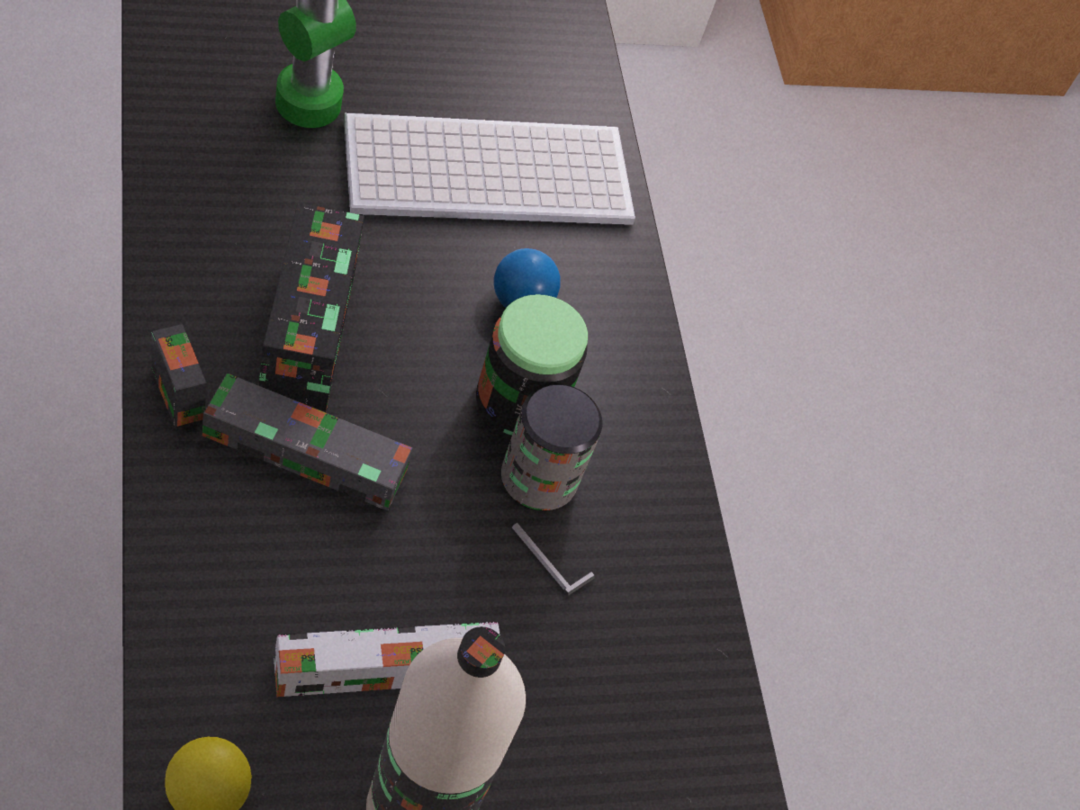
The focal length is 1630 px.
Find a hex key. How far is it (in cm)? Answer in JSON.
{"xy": [550, 566], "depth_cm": 147.7}
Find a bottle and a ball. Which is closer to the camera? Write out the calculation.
Bottle: at (449, 725), depth ~ 111.1 cm
Ball: at (208, 776), depth ~ 124.8 cm
Compare the depths: 111.1 < 124.8
Closer to the camera: bottle
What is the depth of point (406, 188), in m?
1.68
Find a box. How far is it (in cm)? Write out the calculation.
Position in the image: (306, 441)
Edges: (209, 402), (401, 479)
Size in pixels = sqrt((401 - 209)**2 + (479 - 402)**2) = 207 px
True size ~ 18.7 cm
Depth = focal length * true size / size in pixels = 1630 * 18.7 / 207 = 147.3 cm
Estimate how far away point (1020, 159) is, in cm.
307.9
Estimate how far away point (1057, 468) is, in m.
2.68
